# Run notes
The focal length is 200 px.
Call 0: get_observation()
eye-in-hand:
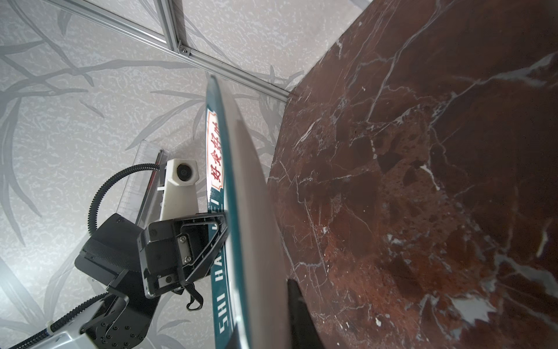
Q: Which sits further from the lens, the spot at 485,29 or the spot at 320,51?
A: The farther one is the spot at 320,51.
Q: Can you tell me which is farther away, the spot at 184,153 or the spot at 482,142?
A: The more distant is the spot at 184,153.
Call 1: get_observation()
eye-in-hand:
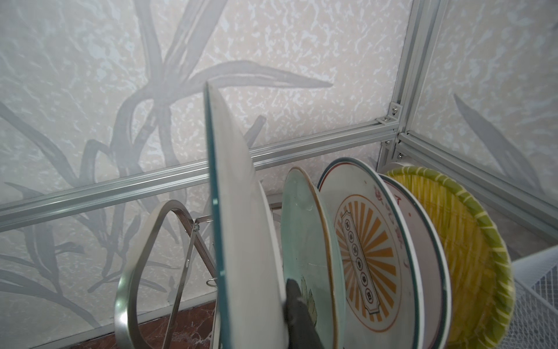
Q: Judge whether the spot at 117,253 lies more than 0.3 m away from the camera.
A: yes
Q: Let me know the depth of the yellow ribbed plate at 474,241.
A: The yellow ribbed plate at 474,241 sits about 0.163 m away.
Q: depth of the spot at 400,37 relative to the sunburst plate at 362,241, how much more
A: The spot at 400,37 sits 0.123 m further back.
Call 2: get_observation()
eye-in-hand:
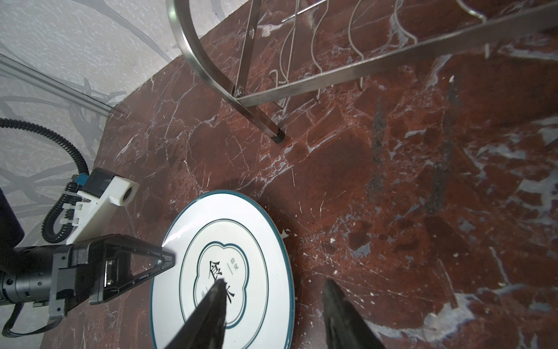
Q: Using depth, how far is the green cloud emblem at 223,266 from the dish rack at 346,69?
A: About 0.222 m.
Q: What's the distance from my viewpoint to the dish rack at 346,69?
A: Around 0.120 m.
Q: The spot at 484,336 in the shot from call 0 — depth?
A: I'd say 0.117 m.
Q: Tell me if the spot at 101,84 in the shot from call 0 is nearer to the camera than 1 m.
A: yes
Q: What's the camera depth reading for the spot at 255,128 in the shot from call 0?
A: Roughly 0.729 m.
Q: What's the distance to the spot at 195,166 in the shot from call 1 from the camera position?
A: That's 0.353 m.
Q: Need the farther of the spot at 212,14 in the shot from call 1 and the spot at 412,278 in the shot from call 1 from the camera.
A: The spot at 212,14 in the shot from call 1 is the more distant one.
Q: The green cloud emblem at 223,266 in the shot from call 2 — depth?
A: Roughly 0.233 m from the viewpoint.
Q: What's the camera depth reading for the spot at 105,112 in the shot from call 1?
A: I'd say 0.296 m.
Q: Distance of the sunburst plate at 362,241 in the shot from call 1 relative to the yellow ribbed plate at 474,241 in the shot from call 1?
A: Straight line: 0.086 m.
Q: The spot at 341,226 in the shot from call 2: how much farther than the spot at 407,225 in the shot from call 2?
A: By about 0.026 m.
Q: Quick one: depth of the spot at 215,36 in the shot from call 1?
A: It's about 0.279 m away.
